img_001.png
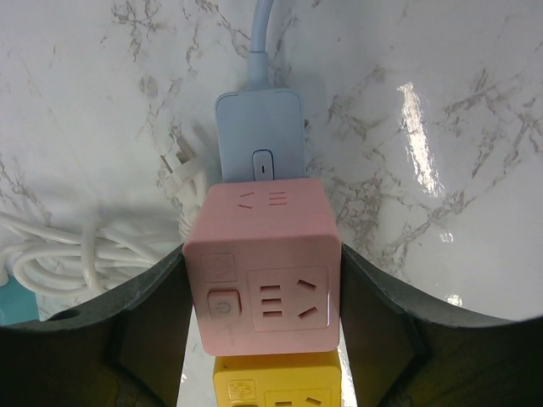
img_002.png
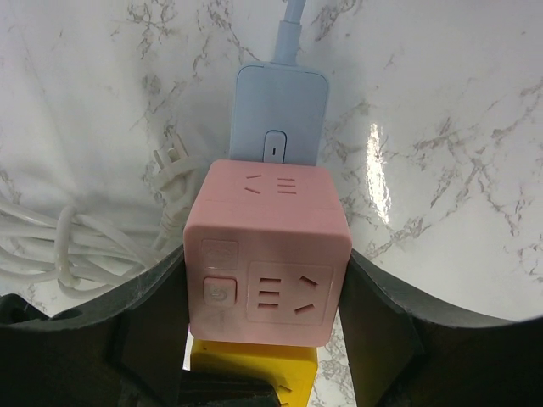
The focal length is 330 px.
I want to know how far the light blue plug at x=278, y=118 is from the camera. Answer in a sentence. The range from the camera to the light blue plug at x=278, y=118 is 177 mm.
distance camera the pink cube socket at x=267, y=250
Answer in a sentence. The z-distance from the camera to the pink cube socket at x=267, y=250 is 114 mm.
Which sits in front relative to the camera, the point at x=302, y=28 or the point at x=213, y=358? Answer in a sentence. Of the point at x=213, y=358 and the point at x=302, y=28, the one nearer the lens is the point at x=213, y=358.
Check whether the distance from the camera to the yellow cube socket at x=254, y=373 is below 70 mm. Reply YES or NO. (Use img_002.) NO
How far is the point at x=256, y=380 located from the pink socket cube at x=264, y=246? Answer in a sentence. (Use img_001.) The pink socket cube at x=264, y=246 lies at a distance from the point at x=256, y=380 of about 71 mm.
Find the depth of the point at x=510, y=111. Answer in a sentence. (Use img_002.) The point at x=510, y=111 lies at roughly 184 mm from the camera.
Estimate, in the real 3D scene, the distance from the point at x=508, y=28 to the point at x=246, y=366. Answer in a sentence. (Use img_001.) distance from the point at x=508, y=28 to the point at x=246, y=366 is roughly 195 mm
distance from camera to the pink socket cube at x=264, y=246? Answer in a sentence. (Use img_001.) From the look of it, the pink socket cube at x=264, y=246 is 121 mm from the camera.
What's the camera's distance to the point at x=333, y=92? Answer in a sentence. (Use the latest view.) The point at x=333, y=92 appears at a camera distance of 197 mm.
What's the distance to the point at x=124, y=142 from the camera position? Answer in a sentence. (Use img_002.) The camera sees the point at x=124, y=142 at a depth of 229 mm.
